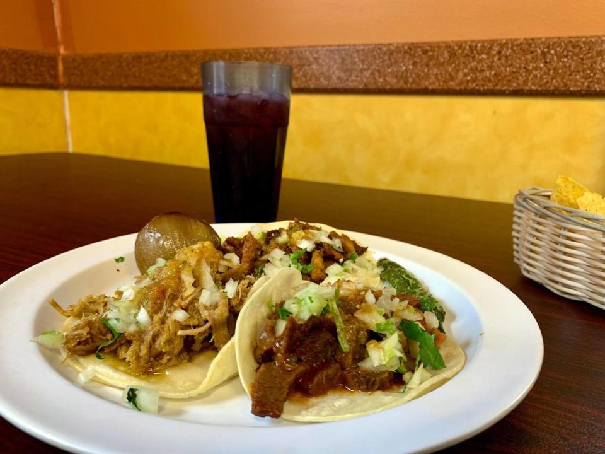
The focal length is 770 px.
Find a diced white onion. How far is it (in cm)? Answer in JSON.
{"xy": [143, 398], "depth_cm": 38.6}
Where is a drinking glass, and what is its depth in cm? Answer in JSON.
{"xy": [246, 137], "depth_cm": 64.3}
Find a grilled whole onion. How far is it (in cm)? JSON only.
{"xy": [170, 237], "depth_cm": 53.7}
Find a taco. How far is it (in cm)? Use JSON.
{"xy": [339, 347], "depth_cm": 42.5}
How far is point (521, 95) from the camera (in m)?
0.826
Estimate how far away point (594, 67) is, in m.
0.766
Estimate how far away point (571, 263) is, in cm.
49.8
